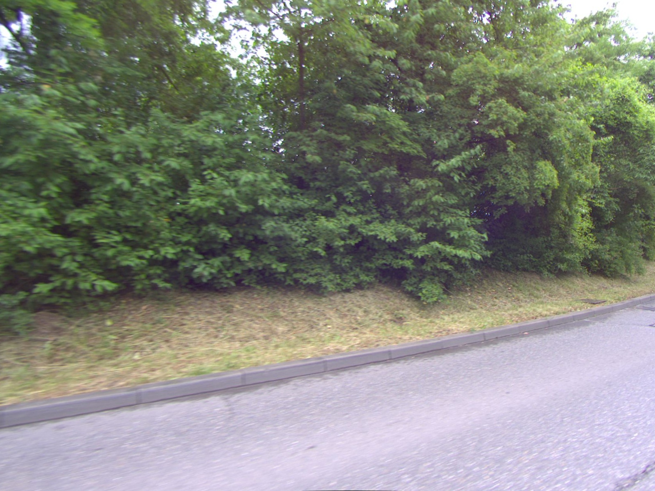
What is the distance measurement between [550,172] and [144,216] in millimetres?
7652

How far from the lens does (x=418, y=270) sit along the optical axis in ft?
28.3

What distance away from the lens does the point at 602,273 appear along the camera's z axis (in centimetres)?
1408

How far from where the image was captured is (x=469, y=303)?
8.61 m

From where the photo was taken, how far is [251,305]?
6740 mm

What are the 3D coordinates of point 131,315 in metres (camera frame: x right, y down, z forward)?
(-2.78, 0.96, 5.92)

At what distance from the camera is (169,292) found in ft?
21.4

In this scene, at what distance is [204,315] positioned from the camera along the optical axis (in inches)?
246

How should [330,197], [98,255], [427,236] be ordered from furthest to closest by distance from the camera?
[427,236] → [330,197] → [98,255]

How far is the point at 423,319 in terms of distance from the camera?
7083mm

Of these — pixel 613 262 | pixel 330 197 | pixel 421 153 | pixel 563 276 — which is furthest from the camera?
pixel 613 262

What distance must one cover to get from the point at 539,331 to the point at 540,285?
15.7 ft

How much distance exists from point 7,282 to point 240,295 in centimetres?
306

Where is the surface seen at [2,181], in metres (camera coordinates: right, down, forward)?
(-3.97, -0.75, 5.23)

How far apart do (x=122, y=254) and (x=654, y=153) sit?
14940mm

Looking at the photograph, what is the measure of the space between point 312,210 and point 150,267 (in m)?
3.08

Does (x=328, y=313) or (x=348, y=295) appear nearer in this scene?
(x=328, y=313)

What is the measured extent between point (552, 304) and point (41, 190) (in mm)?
9232

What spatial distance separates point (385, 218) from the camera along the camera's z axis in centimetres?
840

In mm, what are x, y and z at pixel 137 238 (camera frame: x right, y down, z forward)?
(-2772, -93, 6115)

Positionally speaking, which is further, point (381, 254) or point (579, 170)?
point (579, 170)

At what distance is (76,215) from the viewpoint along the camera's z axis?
556 cm

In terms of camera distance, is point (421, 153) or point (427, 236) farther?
point (427, 236)
